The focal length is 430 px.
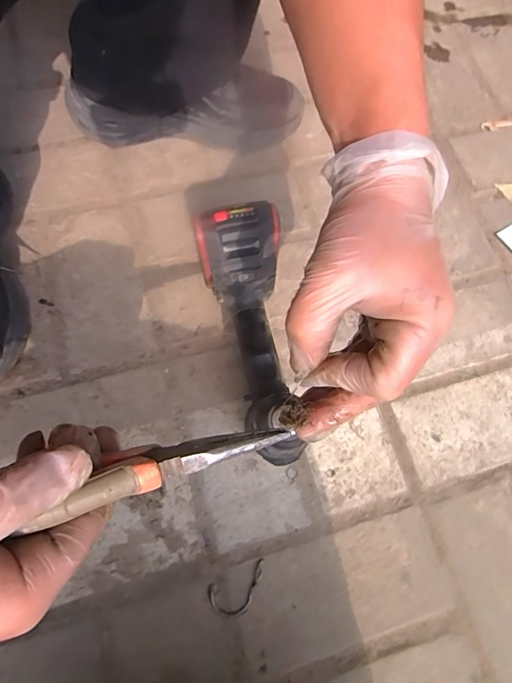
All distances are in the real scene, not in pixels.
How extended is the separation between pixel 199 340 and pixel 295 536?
0.207 metres

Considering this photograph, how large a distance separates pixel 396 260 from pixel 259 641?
1.092 feet

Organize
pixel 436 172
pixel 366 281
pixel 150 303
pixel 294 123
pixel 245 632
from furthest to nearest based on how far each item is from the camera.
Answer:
pixel 294 123, pixel 150 303, pixel 245 632, pixel 436 172, pixel 366 281

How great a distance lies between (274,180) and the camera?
512 mm

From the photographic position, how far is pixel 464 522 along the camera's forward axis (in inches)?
15.43

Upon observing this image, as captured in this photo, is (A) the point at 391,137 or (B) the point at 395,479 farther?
(B) the point at 395,479

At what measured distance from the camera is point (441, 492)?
0.401m

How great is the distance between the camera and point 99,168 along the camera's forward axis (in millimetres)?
504

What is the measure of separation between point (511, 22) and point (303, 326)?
715 millimetres

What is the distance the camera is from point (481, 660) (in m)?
0.357

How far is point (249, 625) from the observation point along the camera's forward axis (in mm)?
357

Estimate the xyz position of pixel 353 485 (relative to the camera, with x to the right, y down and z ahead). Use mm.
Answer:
(92, 135, 400)

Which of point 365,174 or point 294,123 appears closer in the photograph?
point 365,174

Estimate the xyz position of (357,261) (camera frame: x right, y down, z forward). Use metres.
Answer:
(0.046, -0.036, 0.194)

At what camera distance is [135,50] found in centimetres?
40.3

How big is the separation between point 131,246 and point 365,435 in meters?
0.321

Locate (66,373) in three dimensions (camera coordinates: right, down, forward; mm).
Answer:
(-188, 32, 422)

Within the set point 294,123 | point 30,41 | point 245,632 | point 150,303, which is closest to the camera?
point 245,632

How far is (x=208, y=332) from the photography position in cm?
44.0

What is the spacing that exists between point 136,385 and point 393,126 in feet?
1.045

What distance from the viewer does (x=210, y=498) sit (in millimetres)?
391

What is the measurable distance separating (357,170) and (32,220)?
405 mm
